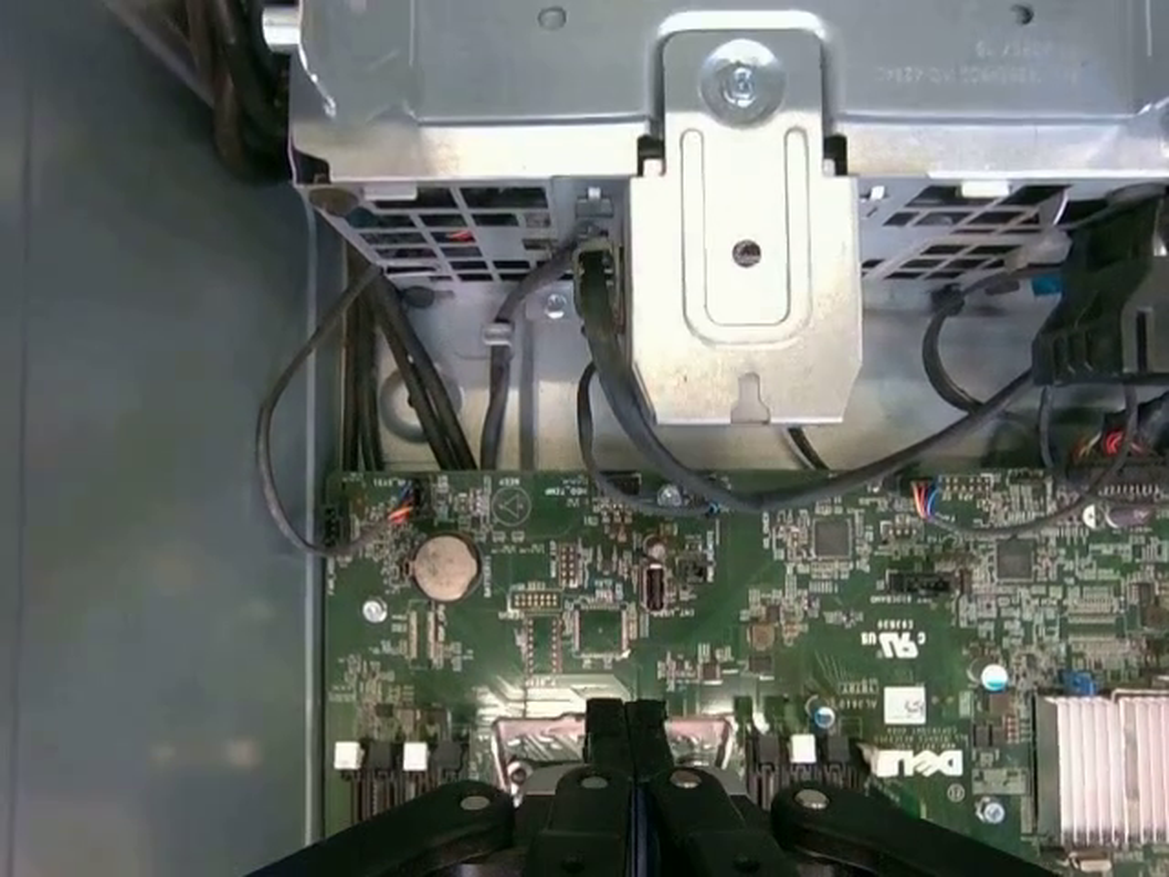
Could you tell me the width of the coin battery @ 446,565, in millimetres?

22

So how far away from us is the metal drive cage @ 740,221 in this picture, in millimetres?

152

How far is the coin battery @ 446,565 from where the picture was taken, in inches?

8.9

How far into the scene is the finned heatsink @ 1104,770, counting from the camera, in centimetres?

21.7

